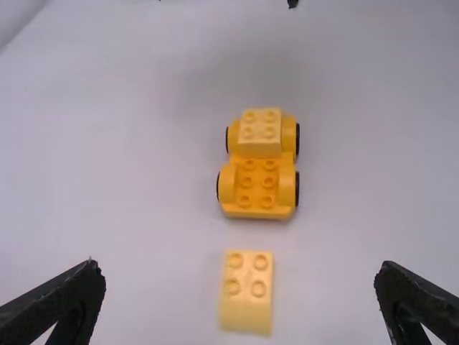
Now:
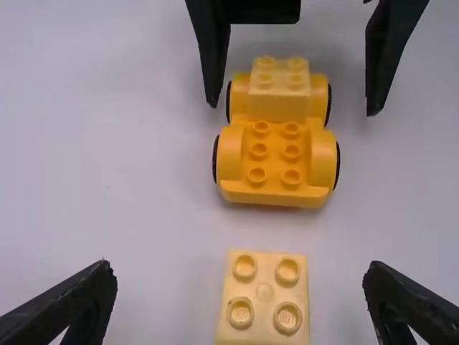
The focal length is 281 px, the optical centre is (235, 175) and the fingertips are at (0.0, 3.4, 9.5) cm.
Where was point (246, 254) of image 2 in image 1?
[236, 252]
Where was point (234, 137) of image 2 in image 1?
[230, 174]
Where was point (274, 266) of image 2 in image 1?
[252, 259]
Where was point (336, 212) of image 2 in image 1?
[301, 222]
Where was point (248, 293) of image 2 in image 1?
[237, 275]
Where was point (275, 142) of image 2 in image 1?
[257, 175]
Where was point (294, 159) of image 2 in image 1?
[269, 187]
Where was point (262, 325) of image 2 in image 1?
[244, 292]
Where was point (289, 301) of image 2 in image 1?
[260, 279]
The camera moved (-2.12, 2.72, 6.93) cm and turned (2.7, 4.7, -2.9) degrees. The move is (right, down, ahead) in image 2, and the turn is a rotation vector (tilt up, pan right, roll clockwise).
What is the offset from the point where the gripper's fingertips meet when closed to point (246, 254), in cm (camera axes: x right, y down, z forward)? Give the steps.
Same point in image 1: (236, 252)
Lens distortion: small
With the camera's turn undone = (236, 252) rotated by (-2.7, -4.7, 2.9) degrees = (208, 266)
Parallax in x = 208 - 246 = -38 px
Pixels from centre = 208 - 235 = -27 px
Depth = (focal length * move right - pixels from centre * move ahead) / parallax = (281 * (-2.12) - (-27) * 6.93) / (-38) = (-595.72 - (-187.11)) / (-38) = -408.61 / (-38) = 10.8 cm
Right of the camera = (x - centre x) * depth / focal length = (246 - 235) * 10.8 / 281 = 0.4 cm
Down from the camera = (y - centre y) * depth / focal length = (254 - 175) * 10.8 / 281 = 3.0 cm
From the fingertips = (right, down, depth) - fingertips = (0.4, 3.0, 10.8) - (0.0, 3.4, 9.5) = (0.4, -0.4, 1.3) cm
Would the fingertips close on that exact spot? maybe
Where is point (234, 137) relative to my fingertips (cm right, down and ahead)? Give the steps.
Same point in image 1: (230, 174)
Lens distortion: small
With the camera's turn undone = (230, 174) rotated by (-2.7, -4.7, 2.9) degrees = (207, 186)
Parallax in y = 186 - 137 = 49 px
Pixels from centre = 186 - 175 = 11 px
Depth = (focal length * move down - pixels from centre * move ahead) / parallax = (281 * 2.72 - 11 * 6.93) / 49 = (764.32 - 76.23) / 49 = 688.09 / 49 = 14.0 cm
Right of the camera = (x - centre x) * depth / focal length = (234 - 235) * 14.0 / 281 = 0.0 cm
Down from the camera = (y - centre y) * depth / focal length = (137 - 175) * 14.0 / 281 = -1.9 cm
From the fingertips = (right, down, depth) - fingertips = (0.0, -1.9, 14.0) - (0.0, 3.4, 9.5) = (0.0, -5.3, 4.5) cm
Would the fingertips close on that exact spot? no
